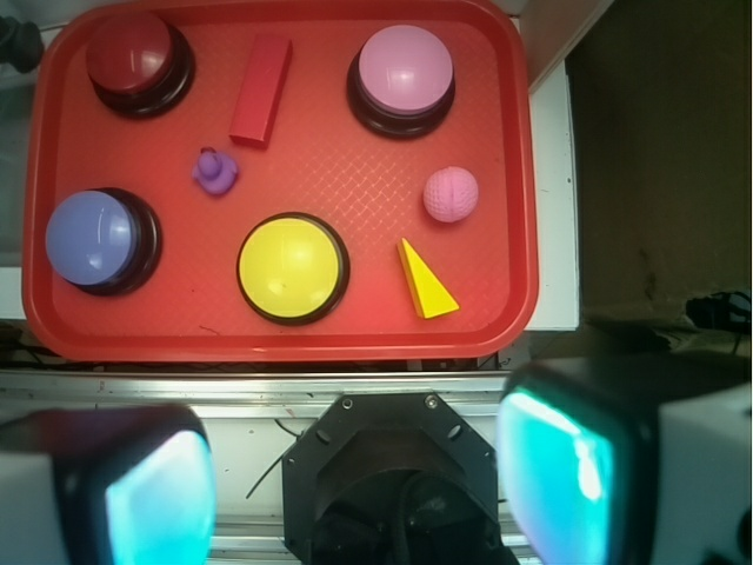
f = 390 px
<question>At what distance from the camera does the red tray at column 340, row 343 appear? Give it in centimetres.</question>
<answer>29.9</answer>
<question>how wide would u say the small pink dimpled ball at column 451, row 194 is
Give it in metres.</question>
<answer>0.040</answer>
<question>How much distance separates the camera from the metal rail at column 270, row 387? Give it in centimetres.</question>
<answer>30.1</answer>
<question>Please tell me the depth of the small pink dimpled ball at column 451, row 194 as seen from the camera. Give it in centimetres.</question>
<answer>27.6</answer>
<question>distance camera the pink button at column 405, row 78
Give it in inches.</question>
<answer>11.0</answer>
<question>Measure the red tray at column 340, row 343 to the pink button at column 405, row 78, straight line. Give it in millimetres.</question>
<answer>203</answer>
